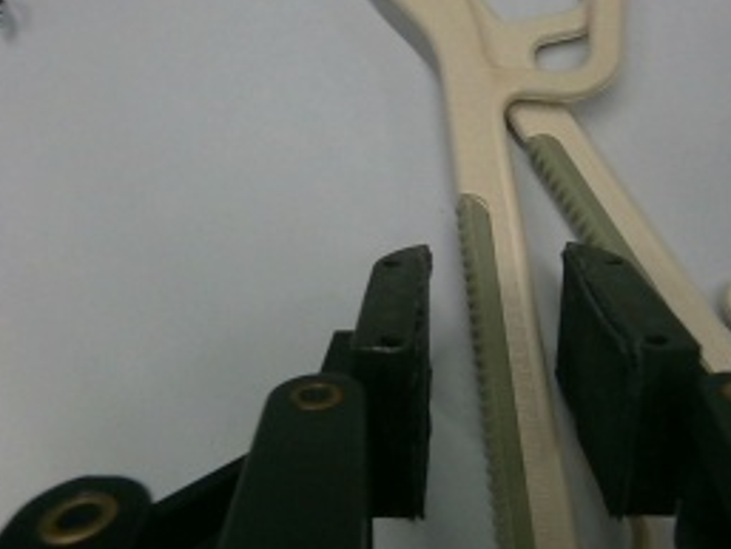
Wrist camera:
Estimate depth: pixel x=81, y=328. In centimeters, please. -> 12.6cm
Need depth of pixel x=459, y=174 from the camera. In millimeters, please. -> 116mm
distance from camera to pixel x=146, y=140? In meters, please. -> 0.139m
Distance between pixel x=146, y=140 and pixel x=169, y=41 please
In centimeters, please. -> 2.7cm
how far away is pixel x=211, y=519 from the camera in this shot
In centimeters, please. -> 6.7cm
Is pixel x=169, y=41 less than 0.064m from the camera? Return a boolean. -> false
